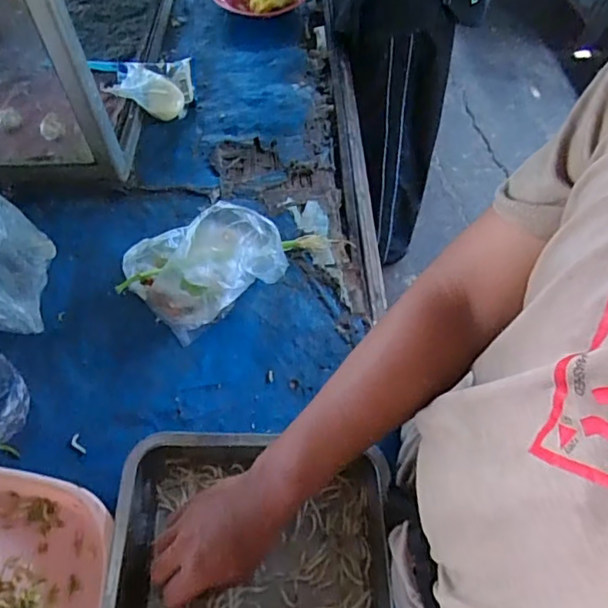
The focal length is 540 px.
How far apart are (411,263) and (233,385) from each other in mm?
1186

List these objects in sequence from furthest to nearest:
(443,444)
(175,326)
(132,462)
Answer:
(175,326), (132,462), (443,444)

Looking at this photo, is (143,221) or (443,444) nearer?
(443,444)

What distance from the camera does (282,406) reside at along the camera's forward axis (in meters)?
0.628

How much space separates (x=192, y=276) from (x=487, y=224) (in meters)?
0.355

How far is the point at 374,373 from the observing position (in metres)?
0.457

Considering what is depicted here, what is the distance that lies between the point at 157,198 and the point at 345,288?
1.018 feet

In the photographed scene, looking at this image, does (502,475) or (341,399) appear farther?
(341,399)

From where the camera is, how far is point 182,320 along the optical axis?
0.649 m

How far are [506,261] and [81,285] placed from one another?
0.527 m

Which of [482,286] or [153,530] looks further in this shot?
[153,530]

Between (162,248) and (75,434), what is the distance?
0.231m

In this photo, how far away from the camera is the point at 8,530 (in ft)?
1.762

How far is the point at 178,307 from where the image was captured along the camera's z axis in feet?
2.147

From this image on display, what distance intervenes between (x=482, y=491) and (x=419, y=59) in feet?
3.320

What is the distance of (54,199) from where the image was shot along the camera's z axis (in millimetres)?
736

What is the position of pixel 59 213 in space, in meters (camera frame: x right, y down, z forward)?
(-0.346, -0.128, 0.729)

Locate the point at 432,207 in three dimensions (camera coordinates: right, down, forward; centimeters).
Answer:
(42.1, -32.6, 180.8)

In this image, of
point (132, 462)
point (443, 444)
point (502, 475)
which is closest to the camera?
point (502, 475)

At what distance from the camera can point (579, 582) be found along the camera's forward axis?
0.886ft

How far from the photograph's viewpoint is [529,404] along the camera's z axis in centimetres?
30.6

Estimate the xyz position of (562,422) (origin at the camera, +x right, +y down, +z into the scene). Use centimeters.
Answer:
(12.4, 5.6, 28.4)

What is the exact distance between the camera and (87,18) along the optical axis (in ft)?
3.048
